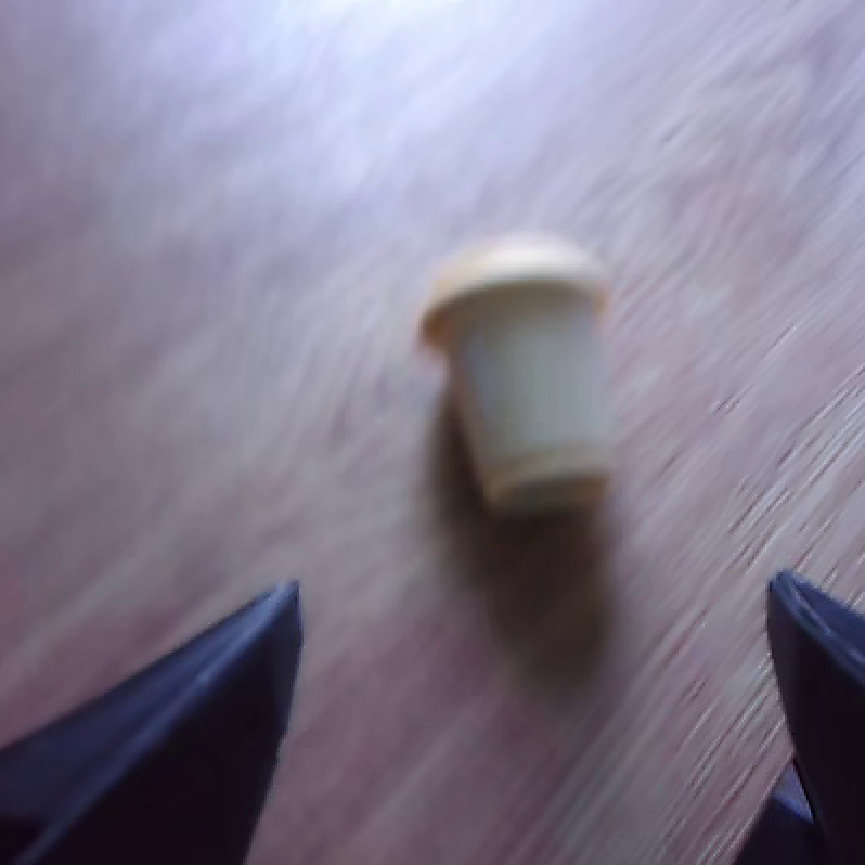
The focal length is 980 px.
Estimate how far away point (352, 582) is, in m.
0.172
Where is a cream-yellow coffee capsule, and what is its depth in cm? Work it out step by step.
Pixel: (514, 306)
Opposite edges: (451, 376), (600, 372)
Span in pixels = sqrt((600 - 451)^2 + (376 - 372)^2) = 149 px
Actual span: about 2.7 cm
Distance from the camera = focal length * actual span / span in pixels = 980 * 2.7 / 149 = 17.8 cm
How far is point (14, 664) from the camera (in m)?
0.156
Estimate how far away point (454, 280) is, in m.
0.179
